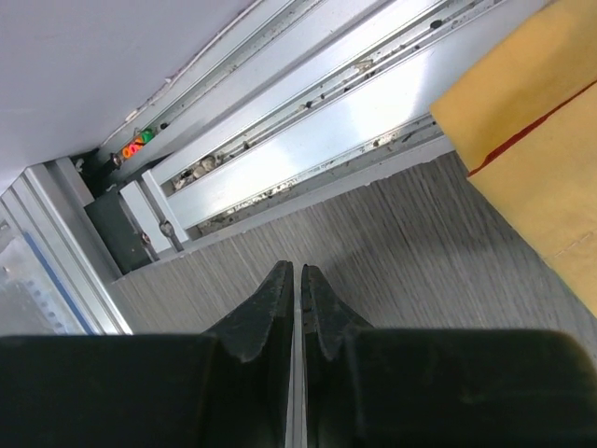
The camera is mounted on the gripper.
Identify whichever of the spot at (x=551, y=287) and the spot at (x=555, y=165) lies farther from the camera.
I think the spot at (x=551, y=287).
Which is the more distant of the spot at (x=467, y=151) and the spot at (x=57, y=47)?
Farther: the spot at (x=57, y=47)
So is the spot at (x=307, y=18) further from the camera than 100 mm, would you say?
Yes
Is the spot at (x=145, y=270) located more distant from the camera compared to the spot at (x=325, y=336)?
Yes
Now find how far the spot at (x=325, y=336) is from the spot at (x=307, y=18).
It comes to 150 mm.
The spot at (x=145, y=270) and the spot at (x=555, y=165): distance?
About 222 mm.
